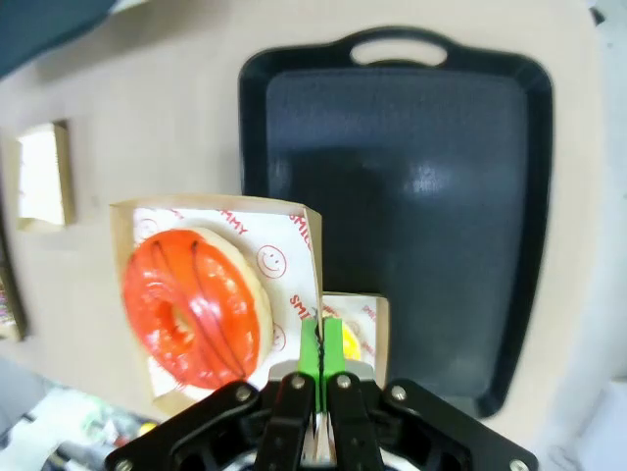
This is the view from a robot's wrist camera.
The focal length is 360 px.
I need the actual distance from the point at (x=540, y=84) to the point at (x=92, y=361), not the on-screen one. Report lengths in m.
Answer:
0.691
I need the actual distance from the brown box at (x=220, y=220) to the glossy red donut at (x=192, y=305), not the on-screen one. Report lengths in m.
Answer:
0.040
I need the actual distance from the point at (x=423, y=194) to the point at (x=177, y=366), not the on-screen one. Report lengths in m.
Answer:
0.250
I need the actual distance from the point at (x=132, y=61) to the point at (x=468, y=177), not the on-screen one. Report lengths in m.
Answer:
0.377
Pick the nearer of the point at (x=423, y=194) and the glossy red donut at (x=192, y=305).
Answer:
glossy red donut at (x=192, y=305)
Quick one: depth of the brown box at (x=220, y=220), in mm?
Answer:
155
